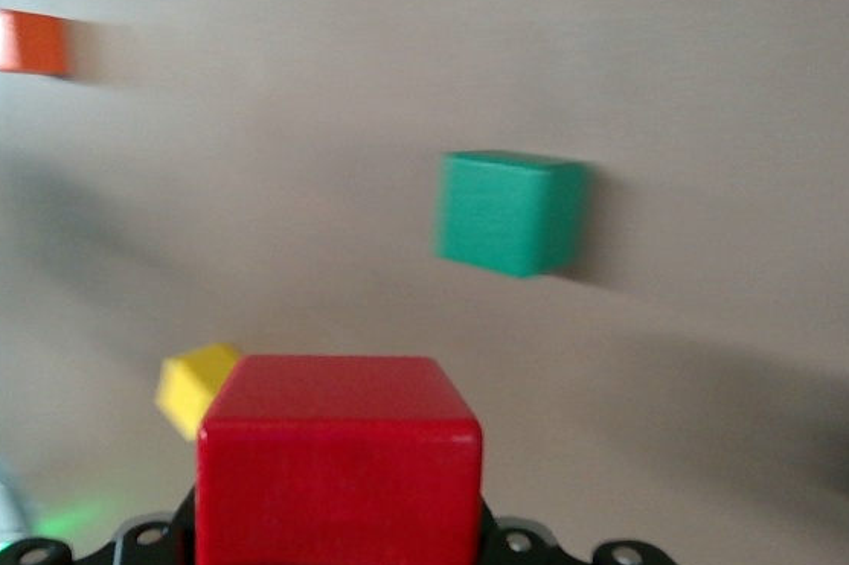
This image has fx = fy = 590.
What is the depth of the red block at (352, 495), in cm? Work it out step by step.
Actual size ≈ 4.9 cm
Edge pixels: (197, 495), (479, 495)
Size in pixels = 479 - 197 = 282 px
Depth = focal length · actual size / size in pixels = 590 · 4.9 / 282 = 10.3 cm
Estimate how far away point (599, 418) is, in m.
0.291
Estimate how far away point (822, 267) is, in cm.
22.5
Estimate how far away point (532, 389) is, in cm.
31.0
